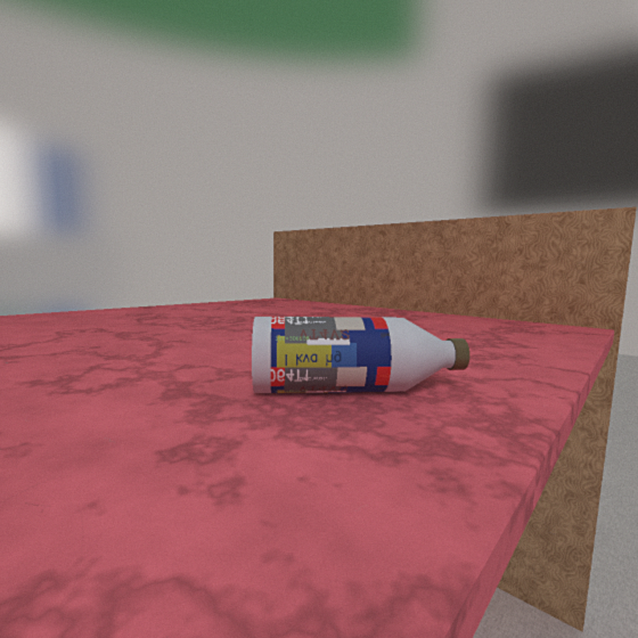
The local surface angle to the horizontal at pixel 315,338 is 54 degrees.
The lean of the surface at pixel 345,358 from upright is 7 degrees.
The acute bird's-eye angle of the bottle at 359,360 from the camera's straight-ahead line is 85 degrees.
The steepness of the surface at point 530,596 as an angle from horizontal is 89 degrees.
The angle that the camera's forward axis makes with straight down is 82 degrees.
